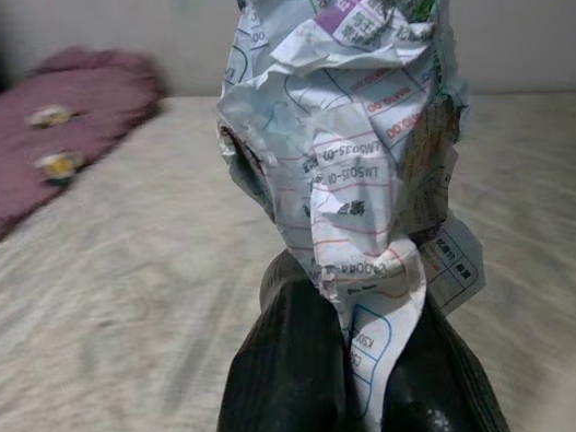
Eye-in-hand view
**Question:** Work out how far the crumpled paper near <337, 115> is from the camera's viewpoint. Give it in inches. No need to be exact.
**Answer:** 3

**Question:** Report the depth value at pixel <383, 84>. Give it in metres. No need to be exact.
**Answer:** 0.07

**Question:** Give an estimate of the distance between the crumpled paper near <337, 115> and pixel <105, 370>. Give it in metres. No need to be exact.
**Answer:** 0.54

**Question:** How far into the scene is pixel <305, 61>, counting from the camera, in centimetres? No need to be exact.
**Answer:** 7

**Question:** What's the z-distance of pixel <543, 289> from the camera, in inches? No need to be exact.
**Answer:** 22

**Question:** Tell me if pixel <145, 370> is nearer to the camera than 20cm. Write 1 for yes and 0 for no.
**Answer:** 0

